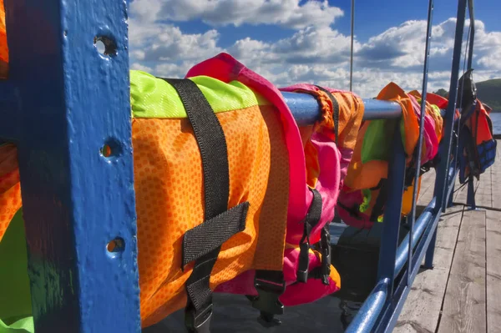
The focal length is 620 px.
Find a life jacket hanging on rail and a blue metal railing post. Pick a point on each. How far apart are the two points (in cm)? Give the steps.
Life jacket hanging on rail: at (377, 158), depth ≈ 207.5 cm
Blue metal railing post: at (392, 211), depth ≈ 196.7 cm
Gap in the image plane ≈ 17.4 cm
Depth gap = 207.5 − 196.7 = 10.8 cm
Straight-line distance = √(gap in the image plane² + depth gap²) = √(17.4² + 10.8²) = 20.5 cm
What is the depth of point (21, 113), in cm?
82.7
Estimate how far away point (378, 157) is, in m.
2.07
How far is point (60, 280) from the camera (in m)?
0.83
